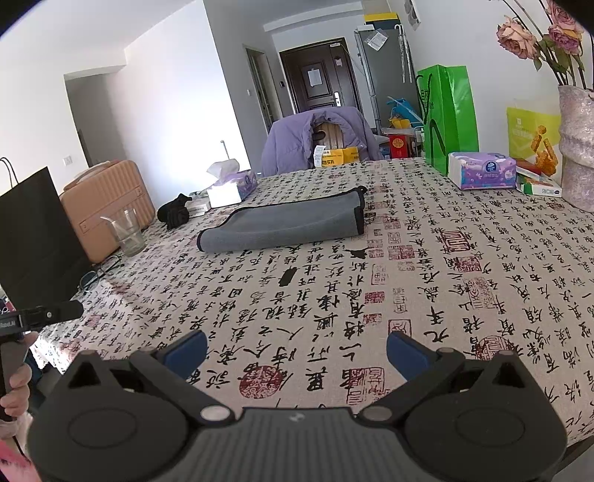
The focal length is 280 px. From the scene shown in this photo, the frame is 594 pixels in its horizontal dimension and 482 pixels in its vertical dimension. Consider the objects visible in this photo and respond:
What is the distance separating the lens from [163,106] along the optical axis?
2.745 meters

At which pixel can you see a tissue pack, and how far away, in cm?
[480,174], 44.5 cm

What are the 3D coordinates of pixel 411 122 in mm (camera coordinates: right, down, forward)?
(1094, -1405, 2243)

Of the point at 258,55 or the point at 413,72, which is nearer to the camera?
the point at 413,72

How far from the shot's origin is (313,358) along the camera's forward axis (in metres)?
0.250

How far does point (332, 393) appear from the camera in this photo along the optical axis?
0.696 feet

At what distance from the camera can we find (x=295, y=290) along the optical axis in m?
0.347

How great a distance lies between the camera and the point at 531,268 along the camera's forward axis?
0.836 feet

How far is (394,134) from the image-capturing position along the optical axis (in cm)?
184.4

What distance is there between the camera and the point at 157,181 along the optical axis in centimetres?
343.1

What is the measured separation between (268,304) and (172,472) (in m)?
0.301

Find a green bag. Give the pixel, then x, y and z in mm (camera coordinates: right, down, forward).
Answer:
(447, 115), at (343, -349, 496)

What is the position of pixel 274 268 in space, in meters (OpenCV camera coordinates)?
(-0.035, 0.002, 0.402)

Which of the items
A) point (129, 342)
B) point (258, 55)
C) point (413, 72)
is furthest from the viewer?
point (258, 55)

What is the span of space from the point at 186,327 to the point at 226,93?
120.44 inches

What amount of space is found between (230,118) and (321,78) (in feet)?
8.122

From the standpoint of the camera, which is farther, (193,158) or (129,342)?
(193,158)

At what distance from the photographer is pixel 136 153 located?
127.07 inches

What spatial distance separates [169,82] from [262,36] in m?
2.007
